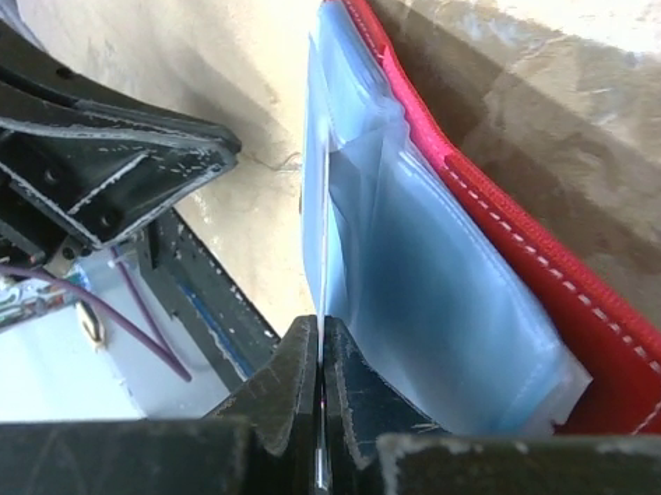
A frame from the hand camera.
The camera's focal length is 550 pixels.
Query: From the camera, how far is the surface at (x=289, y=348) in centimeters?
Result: 11.4 cm
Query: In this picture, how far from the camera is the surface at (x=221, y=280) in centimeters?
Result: 35.5 cm
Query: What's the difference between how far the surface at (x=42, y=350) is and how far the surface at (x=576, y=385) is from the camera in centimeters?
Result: 261.9 cm
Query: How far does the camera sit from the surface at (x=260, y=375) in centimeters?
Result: 9.9 cm
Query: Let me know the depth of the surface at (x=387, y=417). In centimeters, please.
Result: 8.1 cm
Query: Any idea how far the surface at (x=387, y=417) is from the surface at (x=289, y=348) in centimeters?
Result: 3.7 cm
